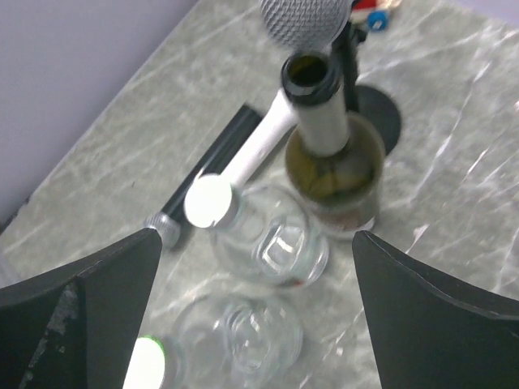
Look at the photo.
Question: How much distance separates the camera from the bottle at (336,149)?
Answer: 223 mm.

Question: Verify: TCP axis passes within 44 mm of the bottle at (336,149).
Answer: No.

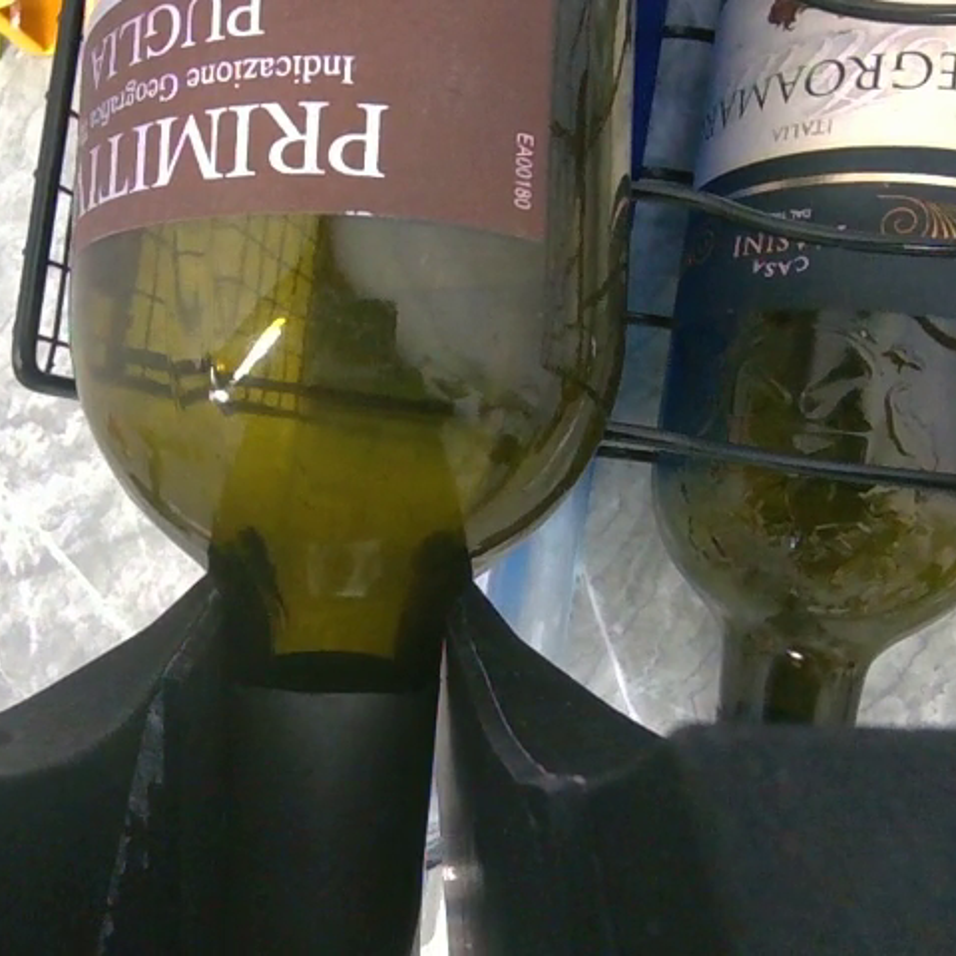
Question: How much distance separates the camera from the bottle at (885,128)?
Answer: 167 mm.

